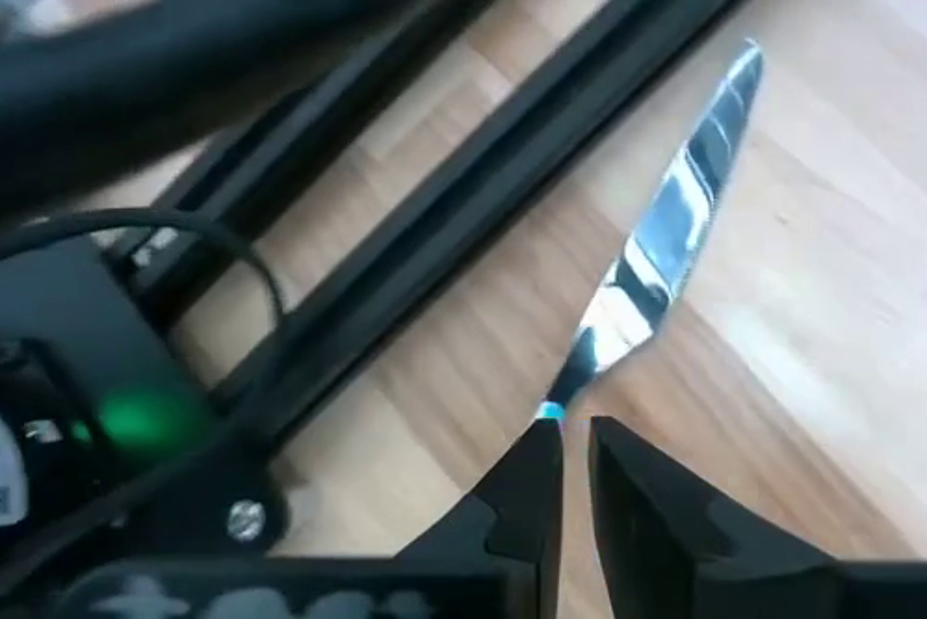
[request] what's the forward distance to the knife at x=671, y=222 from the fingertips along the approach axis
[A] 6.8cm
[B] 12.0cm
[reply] [A] 6.8cm
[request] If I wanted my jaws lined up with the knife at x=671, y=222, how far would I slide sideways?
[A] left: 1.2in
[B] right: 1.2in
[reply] [B] right: 1.2in
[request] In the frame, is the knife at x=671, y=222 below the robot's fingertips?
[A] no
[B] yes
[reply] [A] no
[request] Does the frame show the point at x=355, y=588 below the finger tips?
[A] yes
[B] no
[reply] [A] yes
